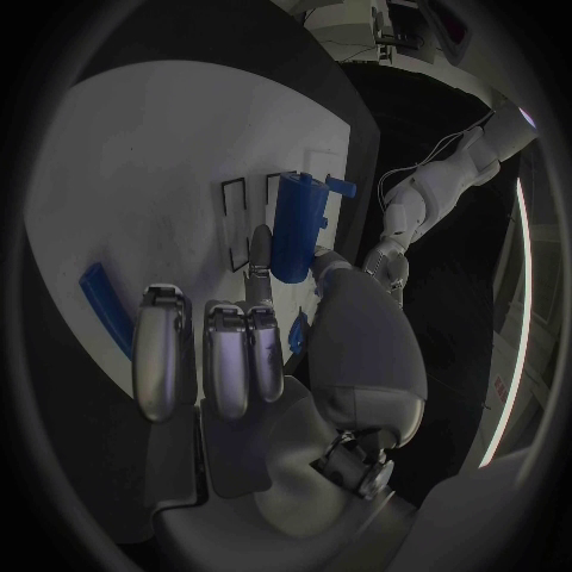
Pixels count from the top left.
Depth comparison of point [348, 184] and point [153, 161]: the farther is point [348, 184].
The estimated depth of point [266, 125] from the camera is 108 mm.
Seen from the camera, point [339, 182] lies at a depth of 194 mm.
The distance between the lens and point [253, 110] is 94 mm.
When point [244, 228] and point [163, 265] are compared by camera distance, the farther is point [244, 228].
